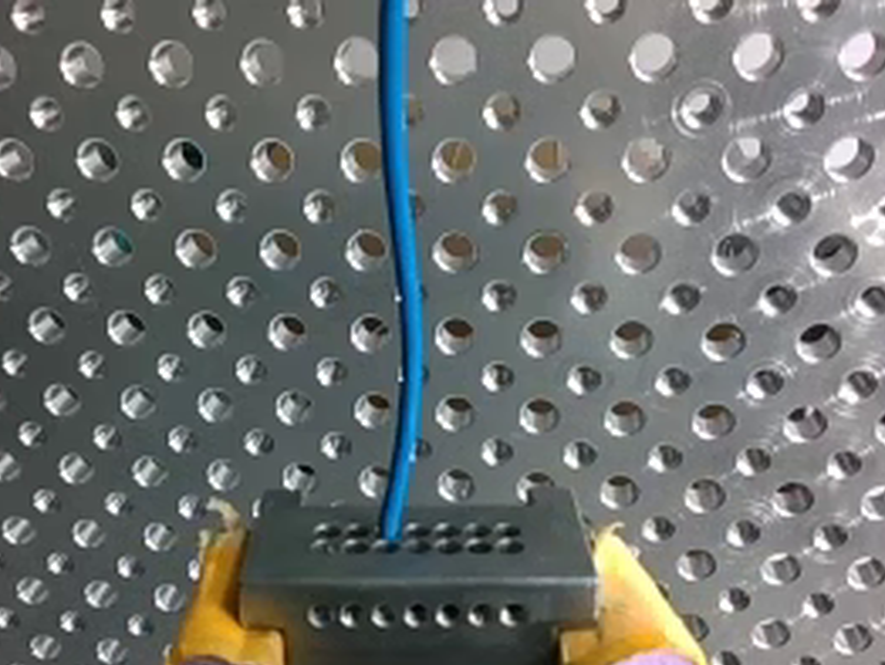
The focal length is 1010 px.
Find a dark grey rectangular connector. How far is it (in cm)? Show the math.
Location: (450, 599)
Endpoints: (241, 585), (595, 581)
Span in pixels = √((595 - 241)² + (585 - 581)²) = 354 px
Real span ≈ 4.3 cm
Distance from the camera = focal length · real span / span in pixels = 1010 · 4.3 / 354 = 12.3 cm
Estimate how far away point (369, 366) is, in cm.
24.3
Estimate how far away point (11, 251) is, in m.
0.242
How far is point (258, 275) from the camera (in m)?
0.237
